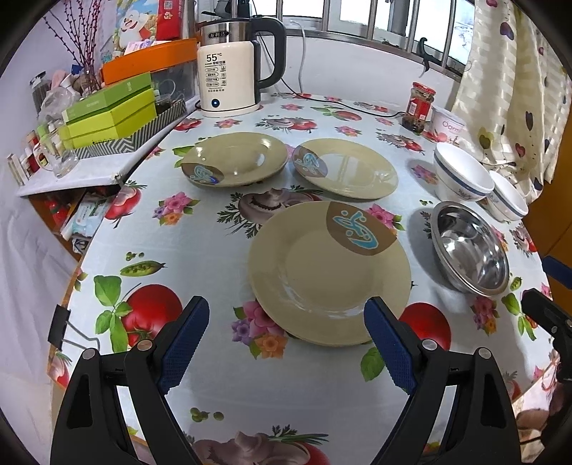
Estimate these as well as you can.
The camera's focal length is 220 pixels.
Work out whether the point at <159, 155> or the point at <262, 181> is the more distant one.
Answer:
point at <159, 155>
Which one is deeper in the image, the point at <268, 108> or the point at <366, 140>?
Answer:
point at <268, 108>
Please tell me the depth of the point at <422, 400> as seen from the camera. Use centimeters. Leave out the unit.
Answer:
4.2
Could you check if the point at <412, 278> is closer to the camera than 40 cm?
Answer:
yes
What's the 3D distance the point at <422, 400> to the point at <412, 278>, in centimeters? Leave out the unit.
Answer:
17.6
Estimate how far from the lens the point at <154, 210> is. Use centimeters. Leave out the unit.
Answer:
23.7
